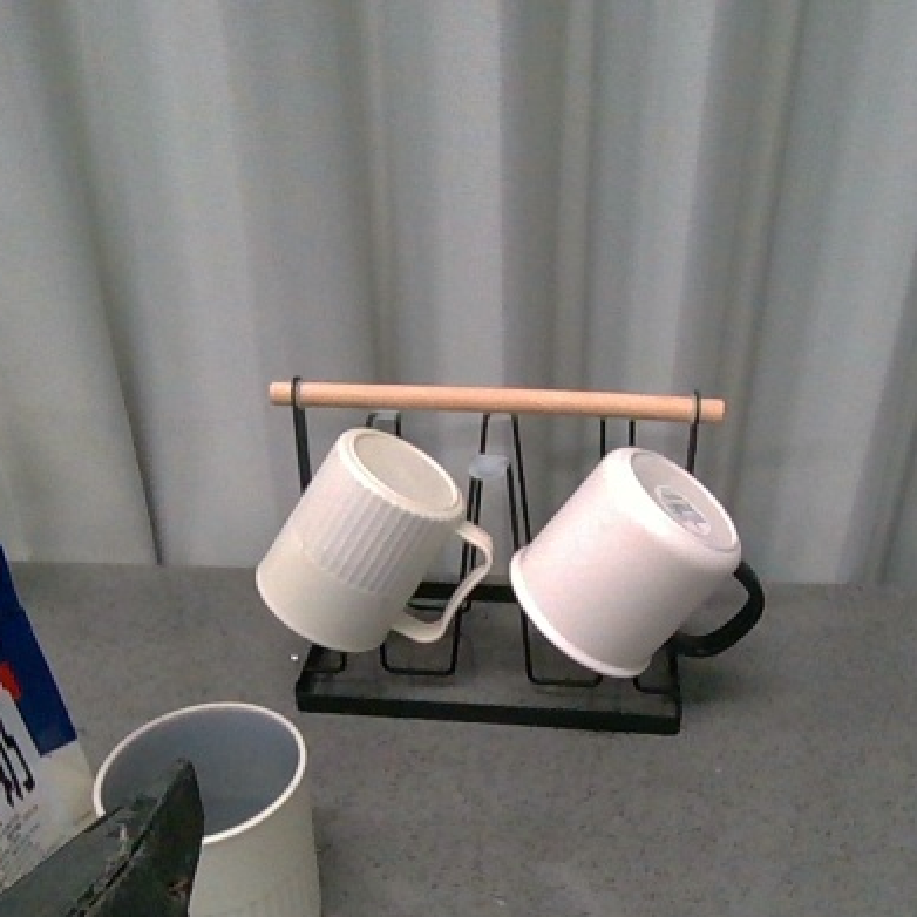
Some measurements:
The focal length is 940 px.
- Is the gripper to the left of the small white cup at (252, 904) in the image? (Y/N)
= N
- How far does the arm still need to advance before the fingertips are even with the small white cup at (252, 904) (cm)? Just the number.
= 17.7
